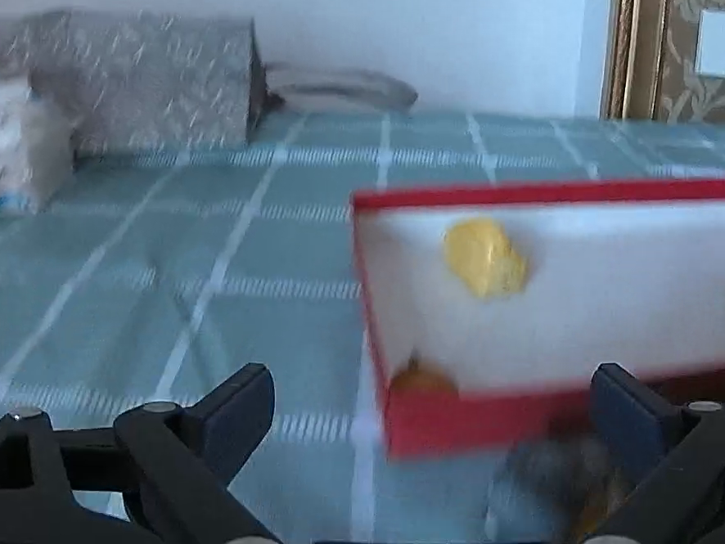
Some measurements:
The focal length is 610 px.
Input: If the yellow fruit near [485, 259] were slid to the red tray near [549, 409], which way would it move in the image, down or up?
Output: down
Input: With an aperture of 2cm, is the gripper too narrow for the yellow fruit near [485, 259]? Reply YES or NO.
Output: YES
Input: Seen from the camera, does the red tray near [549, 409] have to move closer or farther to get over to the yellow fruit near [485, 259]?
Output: farther
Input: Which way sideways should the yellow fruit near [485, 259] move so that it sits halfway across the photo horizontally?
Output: left
